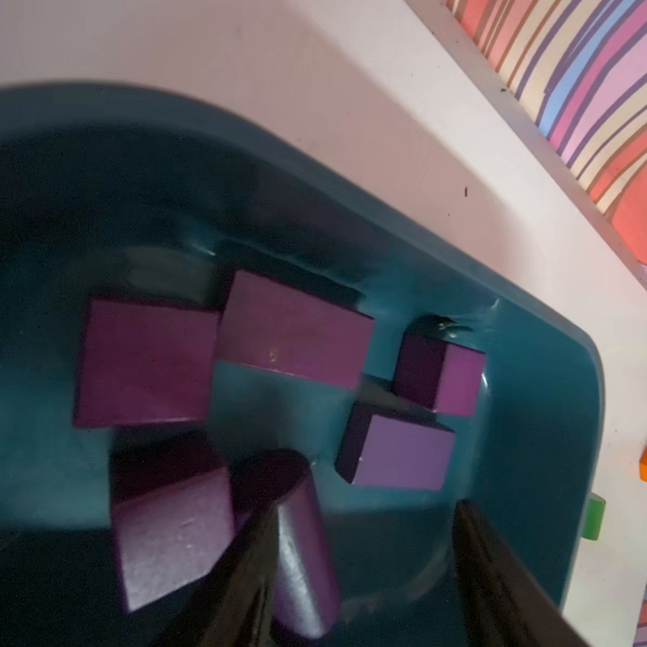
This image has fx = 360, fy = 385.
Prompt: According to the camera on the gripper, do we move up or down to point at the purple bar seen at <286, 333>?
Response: up

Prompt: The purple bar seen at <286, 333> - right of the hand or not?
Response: no

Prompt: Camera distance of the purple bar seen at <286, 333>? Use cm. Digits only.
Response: 12.6

